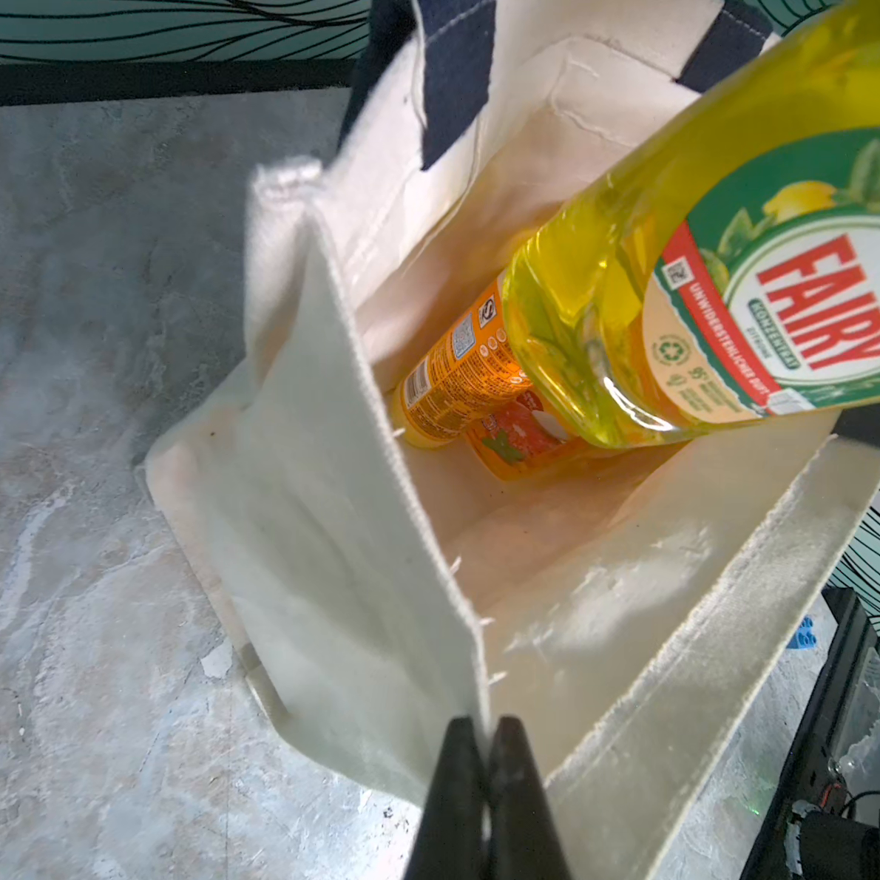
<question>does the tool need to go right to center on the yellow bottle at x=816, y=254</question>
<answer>yes</answer>
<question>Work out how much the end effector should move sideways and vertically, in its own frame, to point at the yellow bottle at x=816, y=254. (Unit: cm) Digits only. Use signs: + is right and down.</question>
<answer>(7.8, -7.5)</answer>
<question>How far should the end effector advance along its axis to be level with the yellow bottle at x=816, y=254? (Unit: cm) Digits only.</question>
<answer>5.9</answer>
